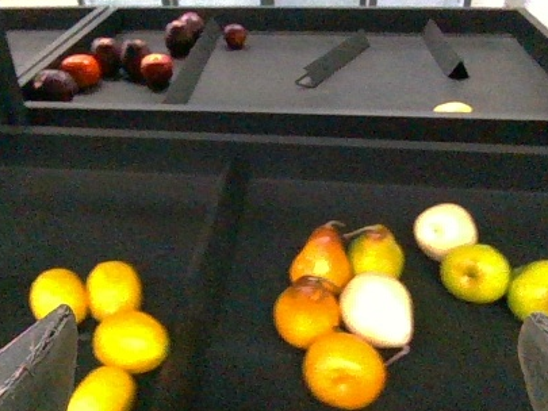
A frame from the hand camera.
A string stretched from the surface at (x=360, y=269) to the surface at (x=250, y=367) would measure 18.7 cm.
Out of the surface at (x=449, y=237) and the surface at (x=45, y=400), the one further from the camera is the surface at (x=449, y=237).
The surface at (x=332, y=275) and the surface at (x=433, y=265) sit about 16.4 cm from each other.
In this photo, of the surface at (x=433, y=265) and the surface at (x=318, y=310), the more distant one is the surface at (x=433, y=265).
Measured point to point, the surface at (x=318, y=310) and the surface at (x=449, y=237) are 23.2 cm apart.
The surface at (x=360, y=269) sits 68.8 cm from the camera.
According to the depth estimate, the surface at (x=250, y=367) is 61.1 cm from the camera.
